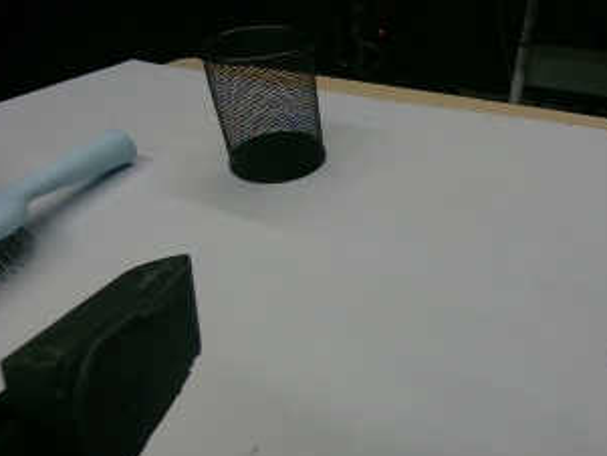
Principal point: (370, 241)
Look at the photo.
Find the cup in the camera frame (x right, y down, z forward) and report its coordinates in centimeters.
(-8.3, -7.7, 32.9)
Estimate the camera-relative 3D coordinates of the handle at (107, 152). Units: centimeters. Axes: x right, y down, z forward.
(-21.5, -7.3, 35.8)
